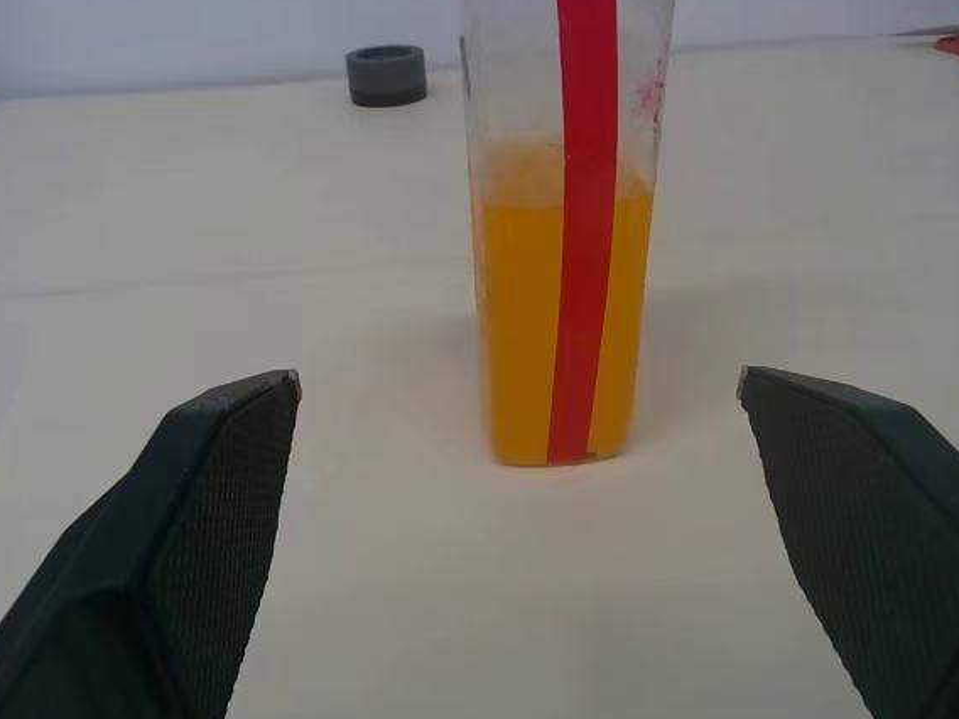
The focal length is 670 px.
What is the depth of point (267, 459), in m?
0.09
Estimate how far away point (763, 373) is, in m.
0.10
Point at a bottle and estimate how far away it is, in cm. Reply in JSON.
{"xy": [568, 2], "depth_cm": 14.2}
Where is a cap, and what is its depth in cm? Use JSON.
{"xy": [387, 76], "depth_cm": 54.7}
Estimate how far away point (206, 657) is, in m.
0.07
